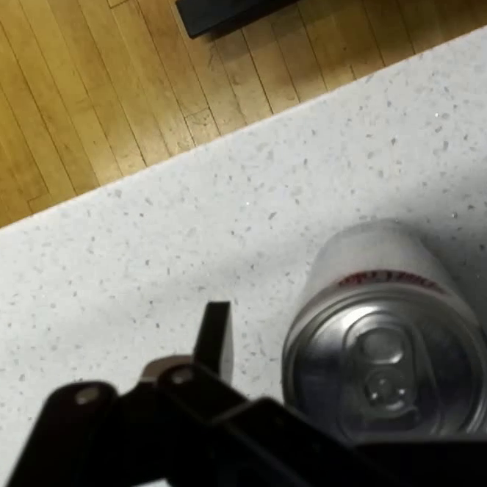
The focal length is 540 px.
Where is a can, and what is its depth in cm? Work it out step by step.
Location: (386, 366)
Edges: (287, 335), (480, 326)
Span in pixels = √((480 - 287)² + (335 - 326)²) = 193 px
True span ≈ 4.9 cm
Distance = focal length · true span / span in pixels = 540 · 4.9 / 193 = 13.7 cm
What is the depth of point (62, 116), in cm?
114.0
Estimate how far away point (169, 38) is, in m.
1.069
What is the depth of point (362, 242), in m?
0.187
